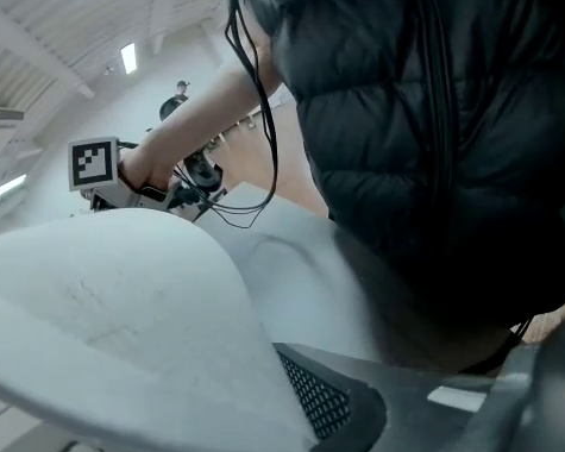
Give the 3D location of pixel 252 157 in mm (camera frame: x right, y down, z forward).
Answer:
(-414, -996, 2528)

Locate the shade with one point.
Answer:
(104, 321)

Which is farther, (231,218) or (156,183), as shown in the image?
(231,218)

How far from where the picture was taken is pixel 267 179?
198.8cm

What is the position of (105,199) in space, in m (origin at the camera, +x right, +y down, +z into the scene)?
(-0.211, -0.040, 0.160)

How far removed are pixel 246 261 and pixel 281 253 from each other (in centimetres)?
6.9

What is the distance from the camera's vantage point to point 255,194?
18.15 inches

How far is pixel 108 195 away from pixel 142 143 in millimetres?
85

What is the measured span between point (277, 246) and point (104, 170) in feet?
0.95

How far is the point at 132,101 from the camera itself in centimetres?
265.0

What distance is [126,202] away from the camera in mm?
182

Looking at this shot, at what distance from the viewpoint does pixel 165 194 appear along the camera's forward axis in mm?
237

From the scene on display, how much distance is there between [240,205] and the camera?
45.1 centimetres

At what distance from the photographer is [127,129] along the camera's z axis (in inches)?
109.85

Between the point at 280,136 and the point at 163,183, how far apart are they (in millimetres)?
2899

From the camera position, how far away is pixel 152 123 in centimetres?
308.5
